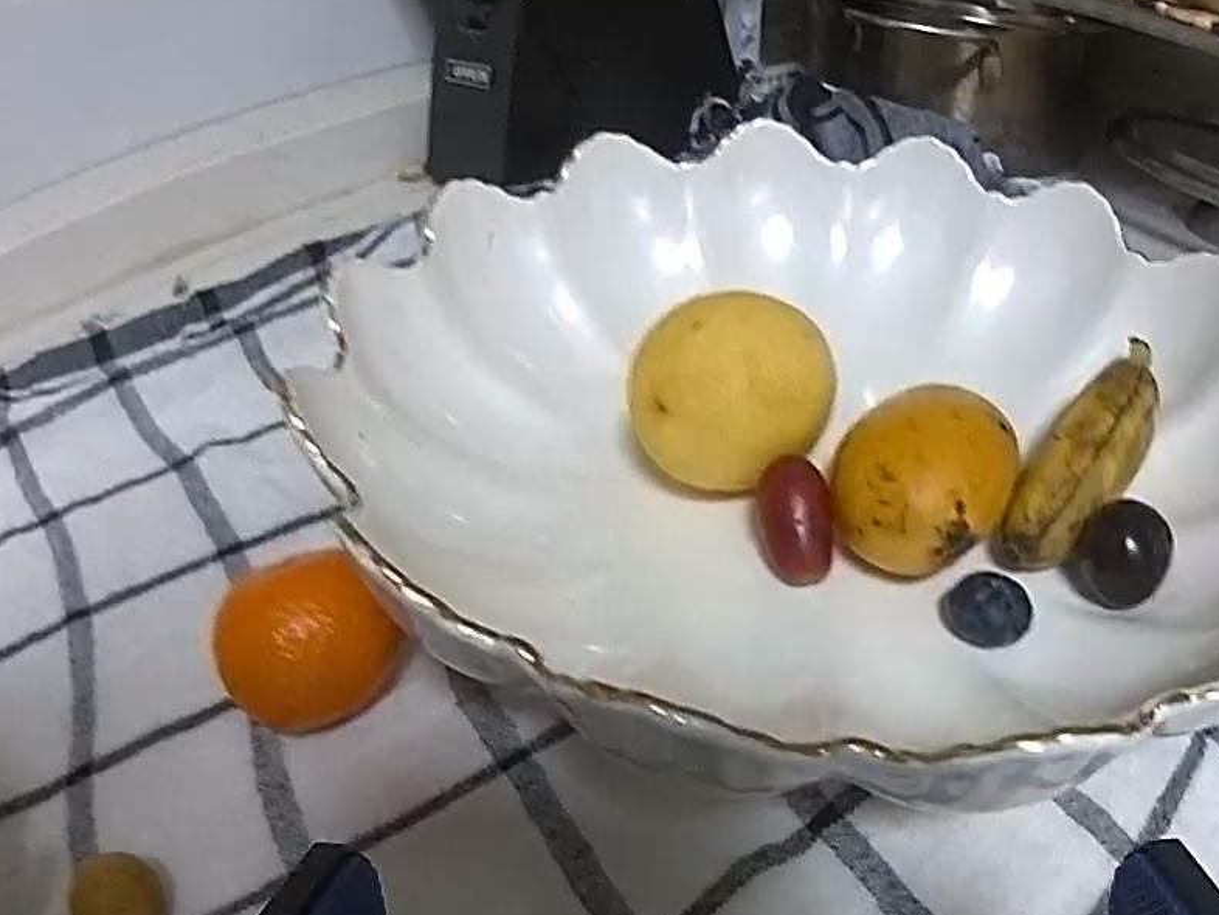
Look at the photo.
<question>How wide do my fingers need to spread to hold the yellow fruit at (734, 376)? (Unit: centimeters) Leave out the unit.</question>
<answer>5.6</answer>
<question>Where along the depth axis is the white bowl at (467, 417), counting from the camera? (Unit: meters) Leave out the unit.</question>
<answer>0.274</answer>
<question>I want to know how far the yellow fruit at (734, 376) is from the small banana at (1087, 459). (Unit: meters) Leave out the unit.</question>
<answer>0.100</answer>
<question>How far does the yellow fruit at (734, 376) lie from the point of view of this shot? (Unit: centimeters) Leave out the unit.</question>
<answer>23.9</answer>
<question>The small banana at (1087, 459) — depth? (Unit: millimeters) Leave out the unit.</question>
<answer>252</answer>
